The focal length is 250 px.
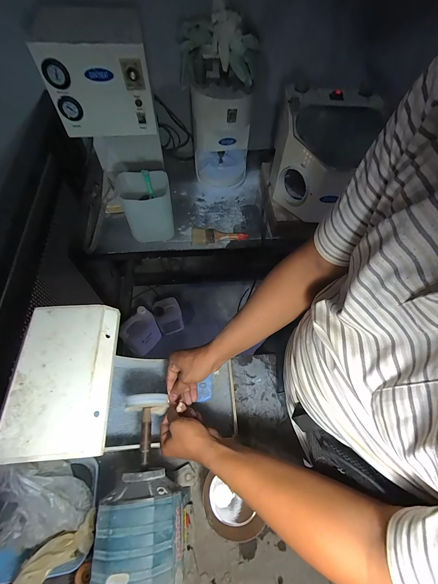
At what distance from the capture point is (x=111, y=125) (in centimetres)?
70.5

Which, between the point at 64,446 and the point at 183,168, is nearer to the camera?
the point at 64,446

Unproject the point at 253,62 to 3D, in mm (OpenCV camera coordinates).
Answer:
(103, -658, 771)

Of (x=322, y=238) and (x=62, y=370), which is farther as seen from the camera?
(x=322, y=238)

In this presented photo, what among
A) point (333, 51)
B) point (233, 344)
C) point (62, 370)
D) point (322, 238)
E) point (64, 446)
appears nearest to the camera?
point (64, 446)

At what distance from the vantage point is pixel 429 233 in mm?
206

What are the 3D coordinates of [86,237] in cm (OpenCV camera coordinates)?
(-47.8, -19.2, 93.0)

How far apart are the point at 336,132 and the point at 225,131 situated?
0.347 metres

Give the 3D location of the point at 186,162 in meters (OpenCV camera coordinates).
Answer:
(-0.134, -0.545, 1.113)

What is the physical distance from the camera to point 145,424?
45.6cm

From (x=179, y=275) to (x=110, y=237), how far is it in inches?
25.00

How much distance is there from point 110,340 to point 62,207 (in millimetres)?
703

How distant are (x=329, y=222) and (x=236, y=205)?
0.691 metres

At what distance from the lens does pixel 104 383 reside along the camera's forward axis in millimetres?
311

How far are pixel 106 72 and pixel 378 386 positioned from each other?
0.829 m

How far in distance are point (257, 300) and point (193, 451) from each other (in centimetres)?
27.2

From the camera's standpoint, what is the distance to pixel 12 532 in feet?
1.380

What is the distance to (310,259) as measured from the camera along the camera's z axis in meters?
0.410

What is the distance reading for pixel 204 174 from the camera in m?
1.034

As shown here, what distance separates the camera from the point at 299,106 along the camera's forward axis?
729 mm

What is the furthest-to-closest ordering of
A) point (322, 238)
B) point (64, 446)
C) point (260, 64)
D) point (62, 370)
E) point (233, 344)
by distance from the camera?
point (260, 64), point (233, 344), point (322, 238), point (62, 370), point (64, 446)

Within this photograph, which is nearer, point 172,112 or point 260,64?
point 260,64

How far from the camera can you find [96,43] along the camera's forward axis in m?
0.573
